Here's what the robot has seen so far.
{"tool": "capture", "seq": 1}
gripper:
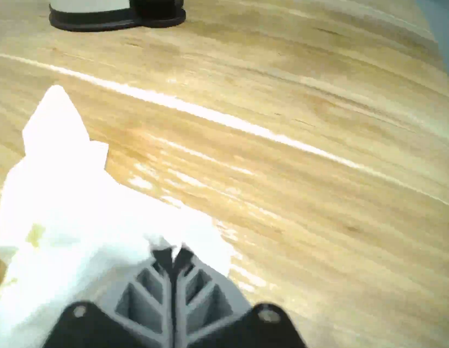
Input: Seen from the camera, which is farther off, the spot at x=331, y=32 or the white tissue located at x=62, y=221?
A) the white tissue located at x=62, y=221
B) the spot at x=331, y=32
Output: B) the spot at x=331, y=32
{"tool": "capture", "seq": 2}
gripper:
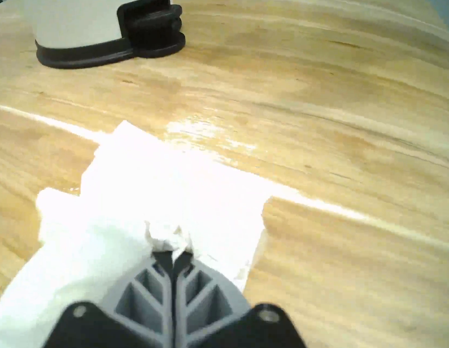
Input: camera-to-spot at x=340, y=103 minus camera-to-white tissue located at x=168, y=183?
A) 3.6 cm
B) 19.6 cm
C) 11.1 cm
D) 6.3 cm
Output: D) 6.3 cm
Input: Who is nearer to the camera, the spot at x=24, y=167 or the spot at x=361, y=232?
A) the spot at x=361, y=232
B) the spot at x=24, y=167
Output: A) the spot at x=361, y=232
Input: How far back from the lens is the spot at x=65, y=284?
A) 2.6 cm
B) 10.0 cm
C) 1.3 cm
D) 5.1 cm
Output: B) 10.0 cm
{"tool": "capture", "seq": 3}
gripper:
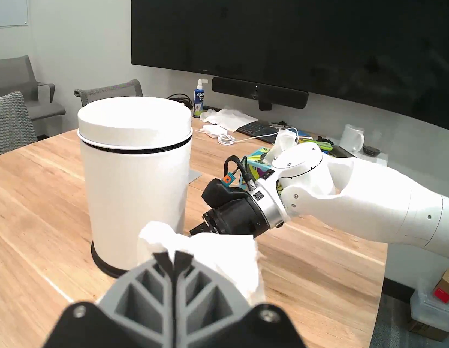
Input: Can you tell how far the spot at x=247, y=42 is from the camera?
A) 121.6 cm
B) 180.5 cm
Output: A) 121.6 cm
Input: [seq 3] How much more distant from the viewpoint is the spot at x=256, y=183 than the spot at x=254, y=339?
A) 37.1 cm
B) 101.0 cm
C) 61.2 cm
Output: A) 37.1 cm
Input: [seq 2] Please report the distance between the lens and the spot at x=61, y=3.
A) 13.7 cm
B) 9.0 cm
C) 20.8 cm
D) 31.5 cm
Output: C) 20.8 cm
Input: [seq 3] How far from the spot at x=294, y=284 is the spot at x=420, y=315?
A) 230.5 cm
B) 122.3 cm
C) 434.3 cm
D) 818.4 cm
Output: B) 122.3 cm
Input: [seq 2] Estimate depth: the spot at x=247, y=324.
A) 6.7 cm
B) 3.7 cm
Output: A) 6.7 cm
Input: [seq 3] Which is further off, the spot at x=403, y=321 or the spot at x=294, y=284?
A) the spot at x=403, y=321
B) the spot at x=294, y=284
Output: A) the spot at x=403, y=321
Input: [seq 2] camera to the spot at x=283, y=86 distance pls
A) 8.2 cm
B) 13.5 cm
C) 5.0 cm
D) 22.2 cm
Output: D) 22.2 cm
